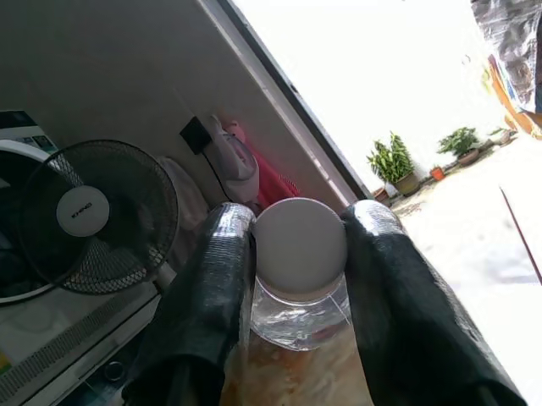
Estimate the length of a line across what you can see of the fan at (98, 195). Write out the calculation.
Actual size: about 34.6 cm
Opposite edges: (98, 140), (98, 293)
Apparent size = 293 - 140 = 153 px
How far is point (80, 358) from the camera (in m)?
0.94
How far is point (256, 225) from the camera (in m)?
0.10
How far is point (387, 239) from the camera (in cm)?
7.4
